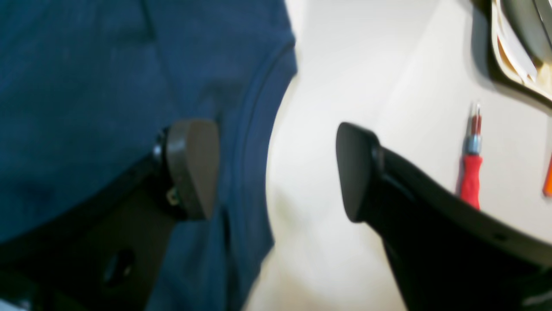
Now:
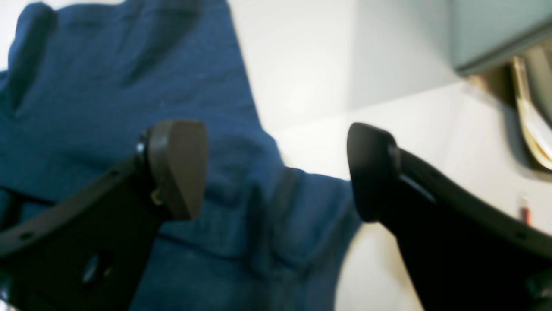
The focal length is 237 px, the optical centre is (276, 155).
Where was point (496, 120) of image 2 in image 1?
[467, 26]
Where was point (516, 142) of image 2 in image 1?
[482, 51]
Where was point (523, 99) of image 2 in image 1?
[497, 6]
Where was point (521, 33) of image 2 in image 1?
out of view
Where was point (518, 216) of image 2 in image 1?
[467, 127]
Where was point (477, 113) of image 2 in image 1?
[448, 15]
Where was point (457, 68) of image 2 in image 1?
out of view
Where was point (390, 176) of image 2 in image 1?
on the gripper
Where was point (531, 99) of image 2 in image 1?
[506, 6]
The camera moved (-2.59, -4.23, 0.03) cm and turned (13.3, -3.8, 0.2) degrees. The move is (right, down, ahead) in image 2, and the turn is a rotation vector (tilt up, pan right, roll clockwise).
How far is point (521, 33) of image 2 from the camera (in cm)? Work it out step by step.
In image 1: out of view, so can't triangulate
Depth by eye ~ 20.8 cm
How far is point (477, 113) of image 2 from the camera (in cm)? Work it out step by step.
In image 1: (448, 15)
Lens distortion: small
Without the rotation = (448, 15) rotated by (-13.3, 3.8, -0.2) degrees = (453, 76)
Shift in y = 76 - 113 = -37 px
Pixels from centre = 76 - 155 = -79 px
Depth = (focal length * move down - pixels from centre * move ahead) / shift = (237 * (-4.23) - (-79) * 0.03) / (-37) = (-1002.51 - (-2.37)) / (-37) = -1000.14 / (-37) = 27.0 cm
